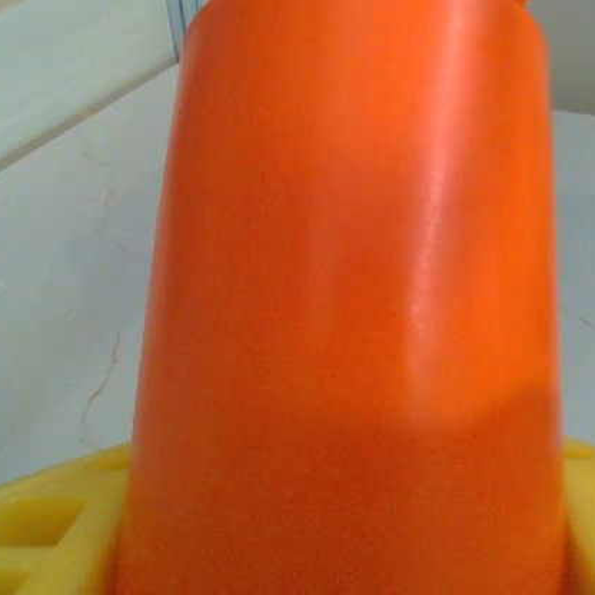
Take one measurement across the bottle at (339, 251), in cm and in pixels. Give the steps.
True size ~ 4.6 cm
Endpoints: (155, 251), (554, 251)
Apparent size = 554 - 155 = 399 px
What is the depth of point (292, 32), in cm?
5.9
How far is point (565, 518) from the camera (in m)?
0.062
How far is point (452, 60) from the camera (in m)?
0.059
